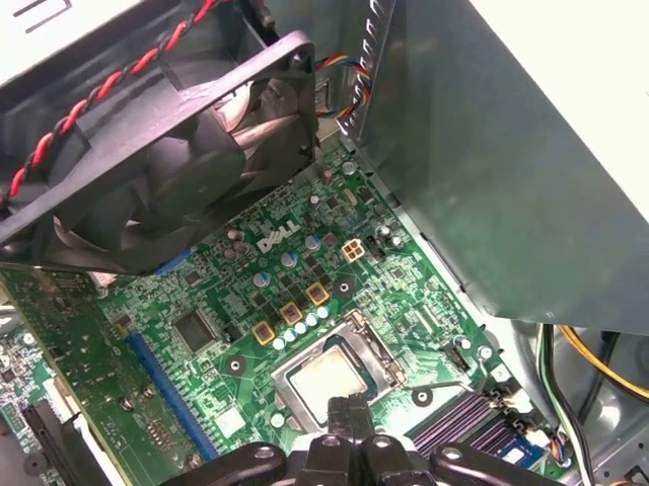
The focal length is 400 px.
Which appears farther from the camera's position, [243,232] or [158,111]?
[243,232]

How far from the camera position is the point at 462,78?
122mm

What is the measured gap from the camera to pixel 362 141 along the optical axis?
9.29 inches

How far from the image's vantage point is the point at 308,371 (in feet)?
0.726

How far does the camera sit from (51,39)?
83 mm

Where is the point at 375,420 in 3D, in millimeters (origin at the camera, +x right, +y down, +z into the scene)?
(29, 97, 225)

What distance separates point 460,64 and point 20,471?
0.283m

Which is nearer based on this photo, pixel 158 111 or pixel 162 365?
pixel 158 111

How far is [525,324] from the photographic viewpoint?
0.791 feet

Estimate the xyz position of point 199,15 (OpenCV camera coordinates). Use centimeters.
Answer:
(-2.9, -5.3, 9.0)

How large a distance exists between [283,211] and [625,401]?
0.235m

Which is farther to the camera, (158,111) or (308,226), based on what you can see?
(308,226)

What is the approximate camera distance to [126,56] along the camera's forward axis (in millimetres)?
94

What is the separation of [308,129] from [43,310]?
5.30 inches

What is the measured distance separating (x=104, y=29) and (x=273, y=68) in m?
0.037

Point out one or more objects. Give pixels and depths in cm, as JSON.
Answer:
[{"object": "black fan", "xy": [172, 152], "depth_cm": 12.0}]

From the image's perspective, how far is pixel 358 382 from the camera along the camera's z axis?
0.221m

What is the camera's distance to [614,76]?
0.320ft
